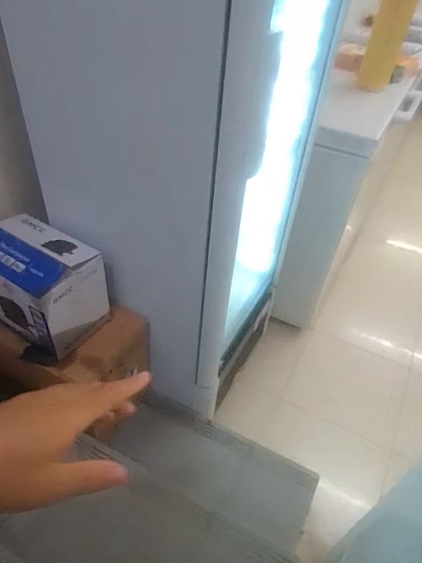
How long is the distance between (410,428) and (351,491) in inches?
12.30

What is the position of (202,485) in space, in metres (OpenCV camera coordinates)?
(-0.021, 0.514, 1.035)

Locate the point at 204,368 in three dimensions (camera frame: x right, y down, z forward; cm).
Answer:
(-1.9, 24.8, 119.1)

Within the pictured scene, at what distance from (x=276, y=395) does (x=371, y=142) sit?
1035mm

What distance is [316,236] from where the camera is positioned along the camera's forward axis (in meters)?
1.59

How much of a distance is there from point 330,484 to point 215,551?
788 millimetres

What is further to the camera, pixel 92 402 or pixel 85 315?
pixel 85 315

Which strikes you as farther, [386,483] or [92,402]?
[386,483]

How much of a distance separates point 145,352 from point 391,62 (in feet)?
4.35

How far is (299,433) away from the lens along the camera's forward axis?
1.69 metres

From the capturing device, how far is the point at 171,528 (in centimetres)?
88.1

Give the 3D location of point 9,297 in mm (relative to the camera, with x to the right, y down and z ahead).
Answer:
(-463, 37, 941)

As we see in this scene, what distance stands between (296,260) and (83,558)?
1.21 meters

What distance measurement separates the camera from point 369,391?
5.555 ft

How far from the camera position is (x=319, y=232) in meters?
1.58

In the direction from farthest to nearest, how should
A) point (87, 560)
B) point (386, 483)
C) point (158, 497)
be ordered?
point (386, 483) > point (158, 497) > point (87, 560)

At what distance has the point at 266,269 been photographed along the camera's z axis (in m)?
1.45

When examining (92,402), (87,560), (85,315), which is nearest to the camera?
(92,402)

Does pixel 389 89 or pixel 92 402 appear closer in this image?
pixel 92 402

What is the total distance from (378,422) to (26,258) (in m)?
1.38

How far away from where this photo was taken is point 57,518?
0.86 meters

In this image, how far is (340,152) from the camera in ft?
4.43

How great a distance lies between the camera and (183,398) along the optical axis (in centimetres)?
128.3
